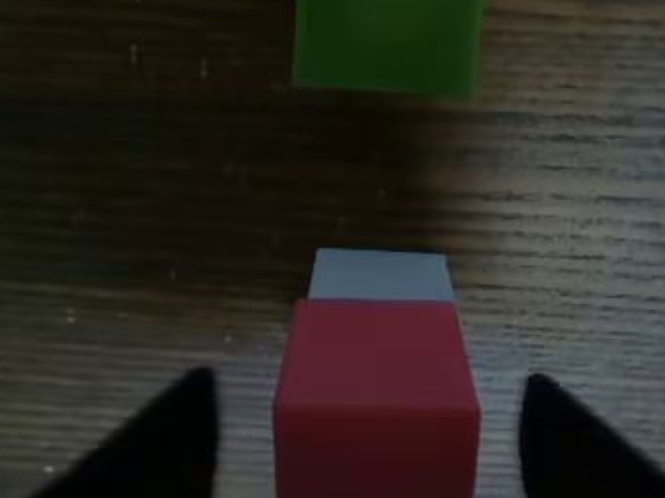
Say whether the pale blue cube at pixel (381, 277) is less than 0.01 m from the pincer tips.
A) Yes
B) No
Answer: B
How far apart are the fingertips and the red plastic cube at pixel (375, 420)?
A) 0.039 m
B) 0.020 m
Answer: B
